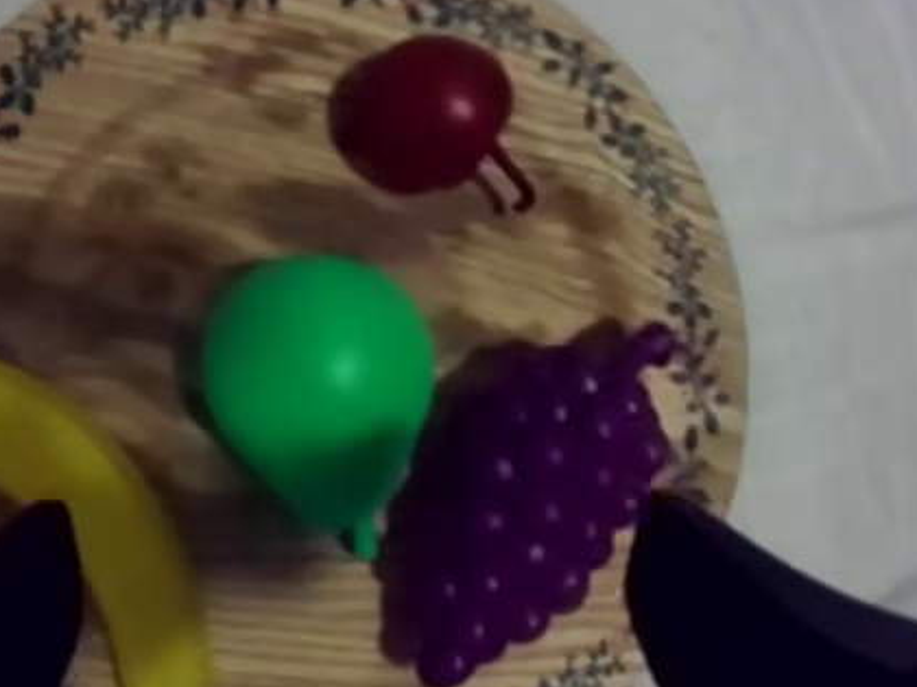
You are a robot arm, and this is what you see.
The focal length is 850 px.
width (the smooth green toy pear) (inches) = 2.6
